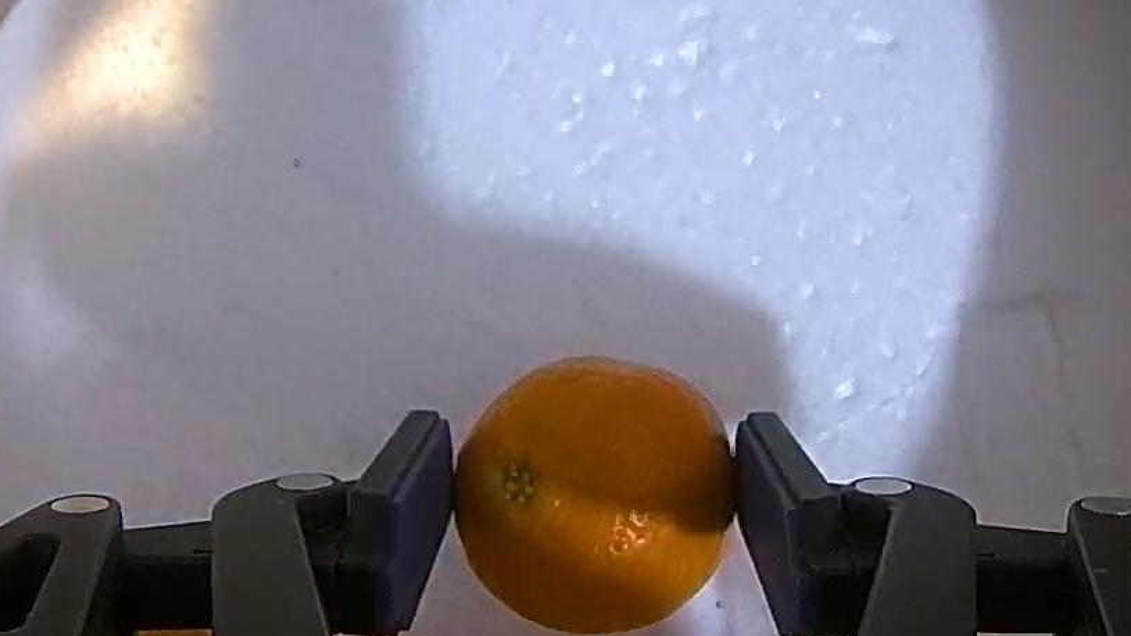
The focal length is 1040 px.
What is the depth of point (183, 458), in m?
0.206
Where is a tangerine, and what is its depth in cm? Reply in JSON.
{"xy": [594, 488], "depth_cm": 12.7}
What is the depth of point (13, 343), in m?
0.231
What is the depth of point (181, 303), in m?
0.221
